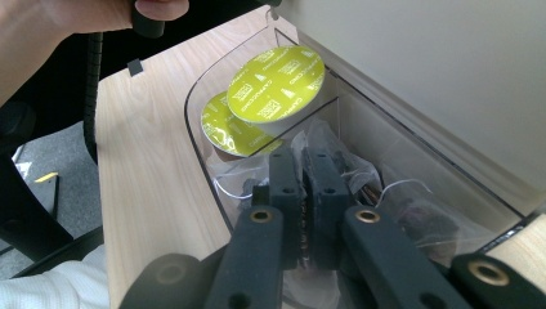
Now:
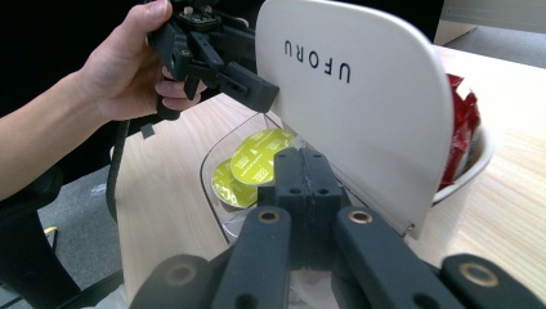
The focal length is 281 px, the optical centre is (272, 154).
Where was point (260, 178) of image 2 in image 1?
[270, 113]
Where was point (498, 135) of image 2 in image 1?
out of view
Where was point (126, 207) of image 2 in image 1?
[109, 153]
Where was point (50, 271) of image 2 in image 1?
[36, 219]
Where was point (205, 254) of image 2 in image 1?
[198, 214]
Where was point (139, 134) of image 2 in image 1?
[126, 71]
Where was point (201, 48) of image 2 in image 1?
out of view
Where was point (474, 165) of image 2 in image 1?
out of view
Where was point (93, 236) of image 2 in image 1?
[94, 182]
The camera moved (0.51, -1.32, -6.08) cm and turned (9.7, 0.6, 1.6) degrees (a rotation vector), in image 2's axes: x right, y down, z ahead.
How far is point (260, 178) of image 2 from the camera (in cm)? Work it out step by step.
Same point in image 1: (270, 113)
Lens distortion: small
Without the rotation = (270, 113) rotated by (-9.7, -0.6, -1.6) degrees = (267, 161)
Parallax in y = 161 - 178 = -17 px
Pixels from centre = 161 - 154 = 7 px
Depth = (focal length * move down - pixels from centre * move ahead) / parallax = (281 * (-1.32) - 7 * (-6.08)) / (-17) = (-370.92 - (-42.56)) / (-17) = -328.36 / (-17) = 19.3 cm
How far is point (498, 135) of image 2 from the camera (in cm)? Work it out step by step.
Same point in image 1: out of view, so can't triangulate
Estimated depth ~ 32.2 cm
